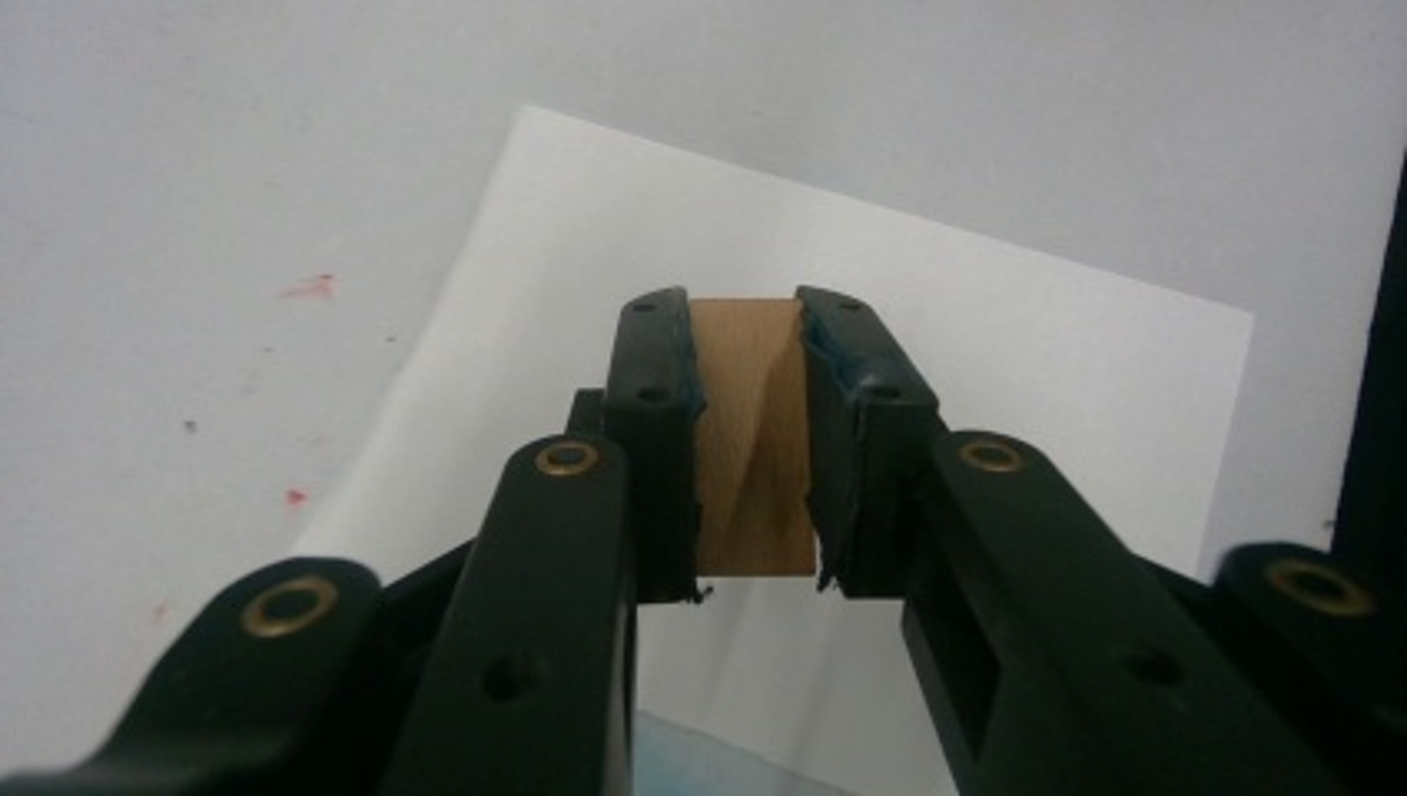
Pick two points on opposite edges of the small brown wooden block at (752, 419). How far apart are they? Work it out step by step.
Real span ~ 3.7 cm
Edges: (749, 298), (756, 570)
Span in pixels = sqrt((756 - 749)**2 + (570 - 298)**2) = 272 px
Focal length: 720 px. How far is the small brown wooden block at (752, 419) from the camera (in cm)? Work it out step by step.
Depth = focal length * real span / span in pixels = 720 * 3.7 / 272 = 9.8 cm
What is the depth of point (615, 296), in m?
0.14
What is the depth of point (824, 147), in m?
0.14
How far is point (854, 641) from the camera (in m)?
0.12
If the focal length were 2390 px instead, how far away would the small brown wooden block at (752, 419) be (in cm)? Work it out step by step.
Depth = focal length * real span / span in pixels = 2390 * 3.7 / 272 = 32.5 cm
